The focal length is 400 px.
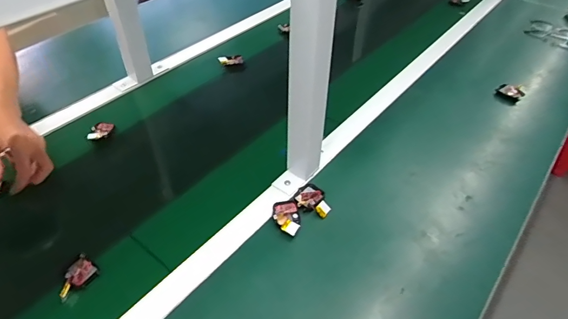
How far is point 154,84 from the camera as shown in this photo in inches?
35.45

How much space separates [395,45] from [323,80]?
0.940m

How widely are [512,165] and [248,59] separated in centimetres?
54.8

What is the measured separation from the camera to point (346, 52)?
4.995 ft

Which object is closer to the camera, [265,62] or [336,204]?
[336,204]

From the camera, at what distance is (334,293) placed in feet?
1.687

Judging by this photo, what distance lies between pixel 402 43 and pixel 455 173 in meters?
0.795

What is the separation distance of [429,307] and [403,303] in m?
0.035

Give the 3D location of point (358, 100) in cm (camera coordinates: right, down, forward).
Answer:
(31.0, -24.2, 164.7)

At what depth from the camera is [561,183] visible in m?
1.417

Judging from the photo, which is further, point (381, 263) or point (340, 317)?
point (381, 263)

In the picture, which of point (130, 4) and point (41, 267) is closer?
point (130, 4)

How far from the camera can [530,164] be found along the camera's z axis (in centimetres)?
68.3

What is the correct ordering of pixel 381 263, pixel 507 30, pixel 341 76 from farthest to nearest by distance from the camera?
pixel 341 76 > pixel 507 30 > pixel 381 263

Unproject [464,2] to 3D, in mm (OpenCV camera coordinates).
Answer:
(459, -400, 1014)

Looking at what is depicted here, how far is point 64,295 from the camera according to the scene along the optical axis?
0.493 metres

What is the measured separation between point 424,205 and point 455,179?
0.079m

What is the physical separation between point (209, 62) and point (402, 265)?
23.26 inches

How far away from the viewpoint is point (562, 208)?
1425 mm

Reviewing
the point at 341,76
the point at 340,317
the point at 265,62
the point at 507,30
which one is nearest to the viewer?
the point at 340,317

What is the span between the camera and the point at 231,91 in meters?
0.915

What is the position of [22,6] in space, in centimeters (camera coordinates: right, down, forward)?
(-16.6, -9.7, 25.3)

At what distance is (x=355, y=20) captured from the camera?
139.1cm
